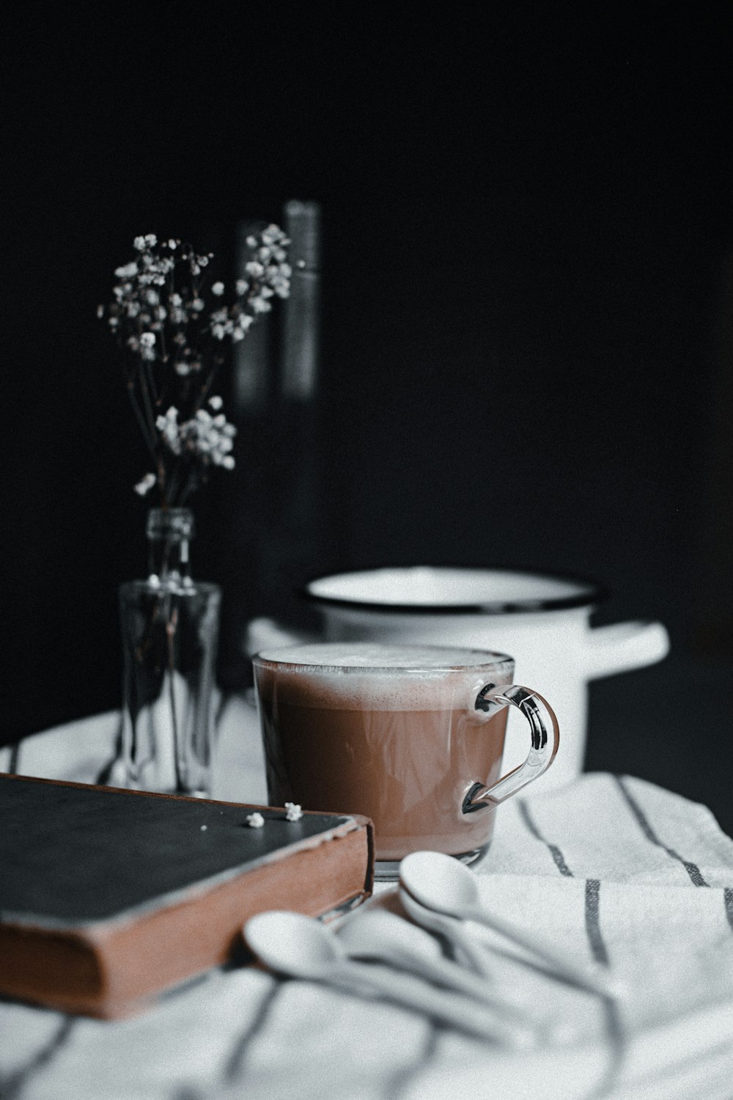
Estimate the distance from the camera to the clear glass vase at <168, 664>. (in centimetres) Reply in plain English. About 75.0 centimeters.
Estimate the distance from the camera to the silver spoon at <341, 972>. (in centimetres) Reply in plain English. About 53.5 centimeters.
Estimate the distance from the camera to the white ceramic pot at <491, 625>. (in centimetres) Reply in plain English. About 74.0 centimeters.
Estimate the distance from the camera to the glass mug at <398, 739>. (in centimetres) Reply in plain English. About 64.3 centimeters.
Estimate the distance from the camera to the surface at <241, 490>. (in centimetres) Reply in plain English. About 94.2 centimeters.
